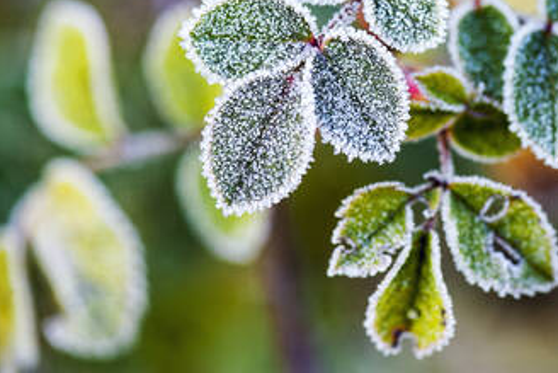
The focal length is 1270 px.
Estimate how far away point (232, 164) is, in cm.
12.3
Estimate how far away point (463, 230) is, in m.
0.136
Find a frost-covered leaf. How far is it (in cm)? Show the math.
Position in the image: (85, 261)
Edges: (58, 160), (111, 355)
Span in the image = √((111 − 58)² + (355 − 160)²) = 202 px
True span ≈ 2.8 cm
Depth = focal length × true span / span in the image = 1270 × 2.8 / 202 = 17.6 cm
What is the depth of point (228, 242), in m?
0.187
